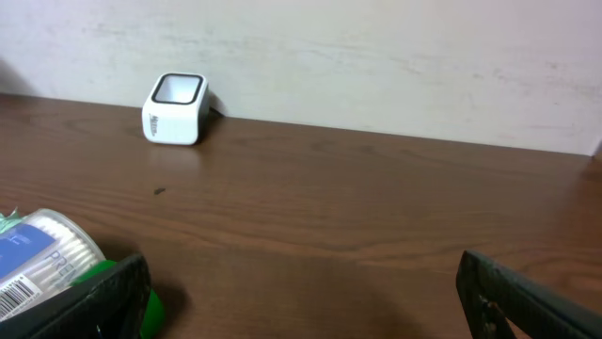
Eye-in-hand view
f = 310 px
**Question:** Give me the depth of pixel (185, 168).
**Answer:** about 44.4 cm

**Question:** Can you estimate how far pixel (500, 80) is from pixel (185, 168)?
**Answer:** about 55.4 cm

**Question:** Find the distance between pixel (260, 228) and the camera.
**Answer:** about 35.0 cm

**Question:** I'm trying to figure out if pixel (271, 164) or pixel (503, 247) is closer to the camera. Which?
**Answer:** pixel (503, 247)

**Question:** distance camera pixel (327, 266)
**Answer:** about 30.9 cm

